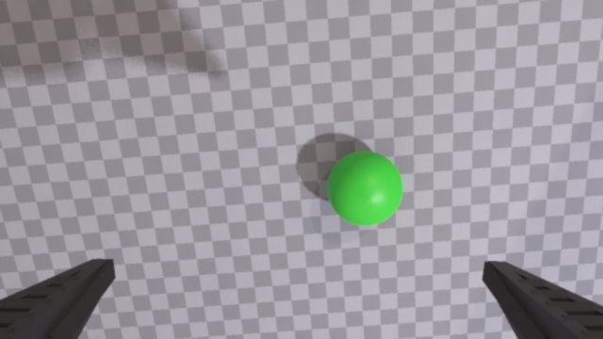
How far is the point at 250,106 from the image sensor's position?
24.9 centimetres

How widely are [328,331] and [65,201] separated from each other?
0.179 meters

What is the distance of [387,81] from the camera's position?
9.64 inches

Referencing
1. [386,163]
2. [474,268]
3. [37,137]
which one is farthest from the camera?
[474,268]

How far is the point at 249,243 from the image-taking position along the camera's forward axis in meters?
0.271

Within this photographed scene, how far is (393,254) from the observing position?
0.898 feet

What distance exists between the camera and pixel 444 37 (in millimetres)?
238

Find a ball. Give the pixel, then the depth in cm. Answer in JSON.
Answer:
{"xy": [365, 188], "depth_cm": 22.1}

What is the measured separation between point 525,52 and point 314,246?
0.159m

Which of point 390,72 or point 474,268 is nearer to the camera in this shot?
point 390,72

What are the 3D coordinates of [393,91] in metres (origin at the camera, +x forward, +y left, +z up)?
(0.246, -0.050, 0.042)

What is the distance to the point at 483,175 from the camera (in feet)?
0.852

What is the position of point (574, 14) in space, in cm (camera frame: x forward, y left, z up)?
(23.5, -14.2, 8.1)

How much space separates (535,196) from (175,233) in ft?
0.697

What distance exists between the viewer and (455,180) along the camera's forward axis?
0.260 meters

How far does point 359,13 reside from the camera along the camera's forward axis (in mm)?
235

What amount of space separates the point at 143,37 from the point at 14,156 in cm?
10.3

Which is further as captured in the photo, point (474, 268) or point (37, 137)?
point (474, 268)
